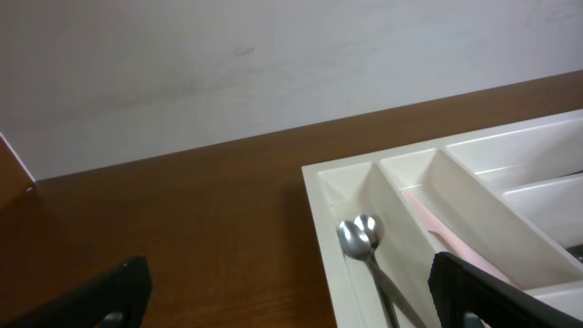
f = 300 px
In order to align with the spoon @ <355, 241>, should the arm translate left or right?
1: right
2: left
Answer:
1
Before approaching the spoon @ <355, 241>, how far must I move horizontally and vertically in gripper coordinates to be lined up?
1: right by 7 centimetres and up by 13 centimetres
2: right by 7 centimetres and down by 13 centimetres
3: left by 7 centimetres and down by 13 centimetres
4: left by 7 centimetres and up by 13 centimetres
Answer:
2
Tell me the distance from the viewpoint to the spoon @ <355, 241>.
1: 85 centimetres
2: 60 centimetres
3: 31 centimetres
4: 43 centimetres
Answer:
3
